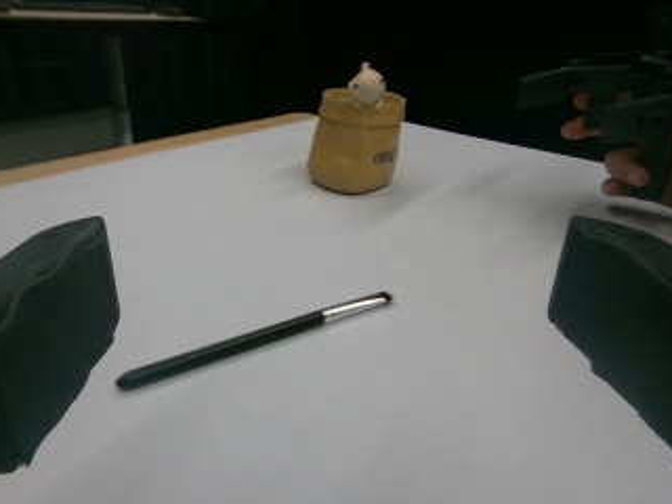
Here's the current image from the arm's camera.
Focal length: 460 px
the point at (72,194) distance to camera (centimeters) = 36
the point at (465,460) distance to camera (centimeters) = 17
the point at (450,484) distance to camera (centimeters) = 17
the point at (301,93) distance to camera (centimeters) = 130
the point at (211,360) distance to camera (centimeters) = 20
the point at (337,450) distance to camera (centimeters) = 17
